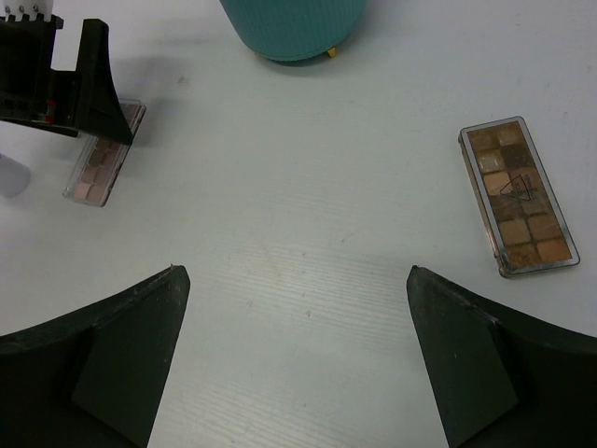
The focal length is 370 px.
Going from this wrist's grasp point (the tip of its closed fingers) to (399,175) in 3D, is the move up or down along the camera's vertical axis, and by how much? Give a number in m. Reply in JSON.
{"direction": "up", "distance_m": 0.062}

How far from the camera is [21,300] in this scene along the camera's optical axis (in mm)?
380

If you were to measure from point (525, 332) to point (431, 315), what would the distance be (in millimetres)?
44

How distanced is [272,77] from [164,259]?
0.22 metres

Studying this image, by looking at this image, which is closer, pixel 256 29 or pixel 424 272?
pixel 424 272

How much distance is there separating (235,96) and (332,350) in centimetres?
27.8

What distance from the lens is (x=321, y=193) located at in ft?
1.10

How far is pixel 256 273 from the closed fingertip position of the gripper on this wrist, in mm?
182

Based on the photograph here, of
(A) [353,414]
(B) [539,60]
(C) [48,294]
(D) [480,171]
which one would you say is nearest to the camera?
(A) [353,414]

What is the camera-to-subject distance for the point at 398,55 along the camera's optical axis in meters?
0.37

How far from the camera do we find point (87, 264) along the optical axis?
37.4cm

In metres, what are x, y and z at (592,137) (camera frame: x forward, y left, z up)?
(0.294, -0.241, 0.069)

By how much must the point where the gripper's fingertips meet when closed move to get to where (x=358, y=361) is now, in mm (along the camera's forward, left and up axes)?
(133, -49, -86)

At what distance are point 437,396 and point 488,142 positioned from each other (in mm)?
254

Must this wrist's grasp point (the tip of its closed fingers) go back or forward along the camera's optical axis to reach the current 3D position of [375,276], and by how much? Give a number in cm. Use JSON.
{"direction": "forward", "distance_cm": 15.1}

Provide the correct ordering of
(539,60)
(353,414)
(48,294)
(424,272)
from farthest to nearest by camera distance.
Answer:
(48,294)
(539,60)
(353,414)
(424,272)

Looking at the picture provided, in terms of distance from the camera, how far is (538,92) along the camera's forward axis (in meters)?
0.32

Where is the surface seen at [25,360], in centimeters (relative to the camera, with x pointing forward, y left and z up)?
(6.3, 4.7, -2.4)

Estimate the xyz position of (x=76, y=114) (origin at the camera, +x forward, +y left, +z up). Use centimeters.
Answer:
(32.4, 19.5, 9.6)

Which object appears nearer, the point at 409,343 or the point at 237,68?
the point at 409,343

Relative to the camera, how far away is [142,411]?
0.353 feet

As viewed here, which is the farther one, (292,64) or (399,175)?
(292,64)

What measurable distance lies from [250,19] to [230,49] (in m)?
0.10

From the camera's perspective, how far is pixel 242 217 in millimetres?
348

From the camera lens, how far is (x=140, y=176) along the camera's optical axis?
395 millimetres

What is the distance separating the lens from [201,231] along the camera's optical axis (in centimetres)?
35.3

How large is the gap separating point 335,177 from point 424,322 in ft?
0.74
